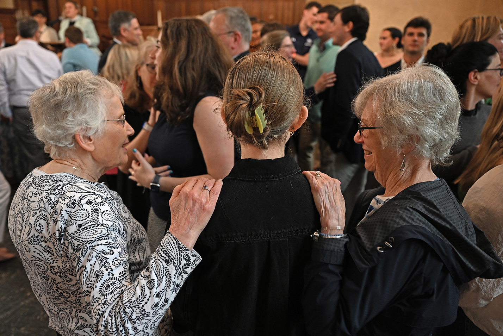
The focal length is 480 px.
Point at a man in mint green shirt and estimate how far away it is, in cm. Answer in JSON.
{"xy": [312, 77], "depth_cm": 306.5}
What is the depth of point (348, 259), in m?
1.069
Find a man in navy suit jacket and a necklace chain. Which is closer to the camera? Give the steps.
Man in navy suit jacket: at (342, 98), depth ≈ 240.8 cm
Necklace chain: at (75, 169), depth ≈ 124.6 cm
Depths: 124.6 < 240.8
Closer to the camera: necklace chain
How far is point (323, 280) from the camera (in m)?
1.033
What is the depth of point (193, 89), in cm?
151.9
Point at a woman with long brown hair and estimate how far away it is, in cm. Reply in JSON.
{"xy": [186, 117], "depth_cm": 151.3}
